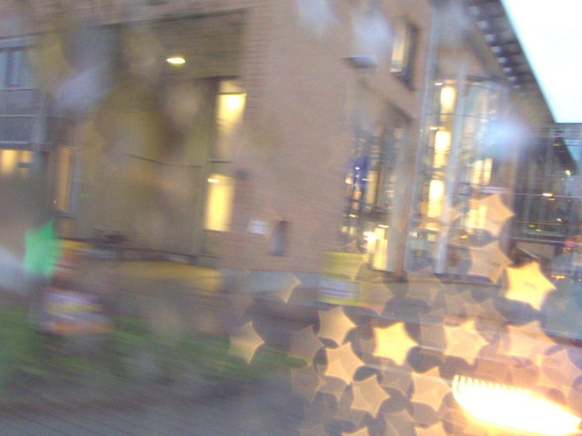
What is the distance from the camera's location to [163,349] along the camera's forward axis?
22.5ft

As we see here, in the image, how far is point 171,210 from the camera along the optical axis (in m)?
21.7

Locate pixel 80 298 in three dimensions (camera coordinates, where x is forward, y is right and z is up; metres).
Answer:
(5.62, -1.98, -0.73)

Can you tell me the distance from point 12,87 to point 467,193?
30.9m

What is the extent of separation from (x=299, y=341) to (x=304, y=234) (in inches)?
332

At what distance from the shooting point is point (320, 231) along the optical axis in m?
17.8

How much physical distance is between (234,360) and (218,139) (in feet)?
49.3

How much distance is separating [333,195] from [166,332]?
10932mm

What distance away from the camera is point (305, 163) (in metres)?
16.6

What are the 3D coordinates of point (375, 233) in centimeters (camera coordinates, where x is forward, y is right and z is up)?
(3022, 415, -77)

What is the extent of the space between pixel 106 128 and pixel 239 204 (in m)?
7.10

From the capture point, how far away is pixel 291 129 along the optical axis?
51.9ft

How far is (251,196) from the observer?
14.4 m

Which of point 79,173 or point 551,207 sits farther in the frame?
point 551,207

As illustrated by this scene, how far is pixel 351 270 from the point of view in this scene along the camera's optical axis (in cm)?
1035

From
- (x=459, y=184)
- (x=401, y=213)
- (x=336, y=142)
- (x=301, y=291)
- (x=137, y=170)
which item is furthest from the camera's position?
(x=459, y=184)

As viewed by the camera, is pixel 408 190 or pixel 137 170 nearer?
pixel 137 170

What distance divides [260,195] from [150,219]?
26.0 ft

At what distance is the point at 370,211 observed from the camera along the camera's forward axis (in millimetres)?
30103

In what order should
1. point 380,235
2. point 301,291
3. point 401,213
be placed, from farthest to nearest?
point 380,235 > point 401,213 > point 301,291

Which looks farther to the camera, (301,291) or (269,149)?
(301,291)

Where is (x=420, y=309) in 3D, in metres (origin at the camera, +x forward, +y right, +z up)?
(15.61, 3.28, -2.25)

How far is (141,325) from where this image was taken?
8465 millimetres
